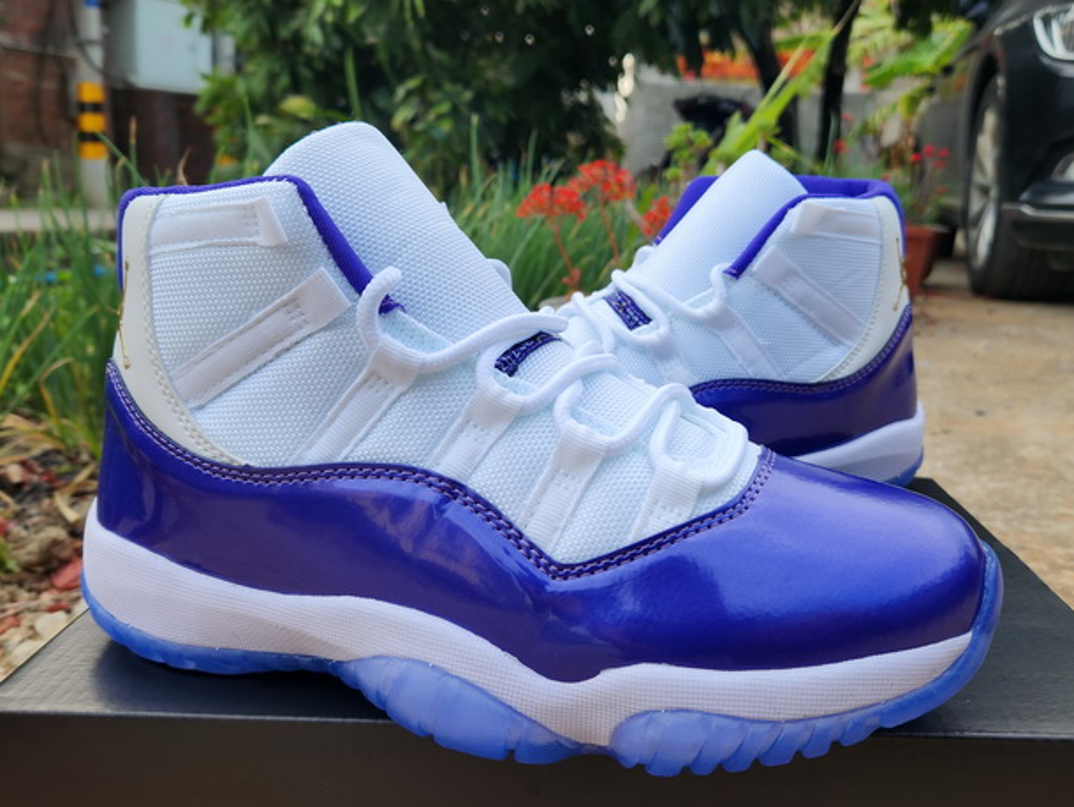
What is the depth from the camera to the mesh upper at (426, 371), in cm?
28.3
